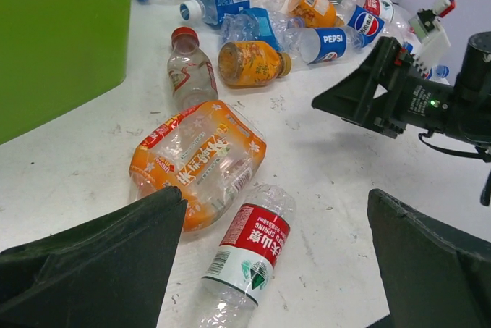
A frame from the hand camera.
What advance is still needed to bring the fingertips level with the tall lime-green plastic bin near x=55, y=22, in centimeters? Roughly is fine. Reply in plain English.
In the pointing direction, the distance still to close between the jaws and the tall lime-green plastic bin near x=55, y=22 is 18 centimeters.
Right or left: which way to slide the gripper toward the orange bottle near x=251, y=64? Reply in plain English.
Relative to the gripper, the orange bottle near x=251, y=64 is on the left.
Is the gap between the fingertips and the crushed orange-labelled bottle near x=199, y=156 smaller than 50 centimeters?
Yes
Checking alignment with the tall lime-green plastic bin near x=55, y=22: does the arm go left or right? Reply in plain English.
The side of the gripper that the tall lime-green plastic bin near x=55, y=22 is on is the left.
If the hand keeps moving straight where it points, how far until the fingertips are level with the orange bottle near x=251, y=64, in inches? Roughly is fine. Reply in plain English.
Counting only the direction the gripper points, the orange bottle near x=251, y=64 is ahead of the jaw tips by 13 inches.
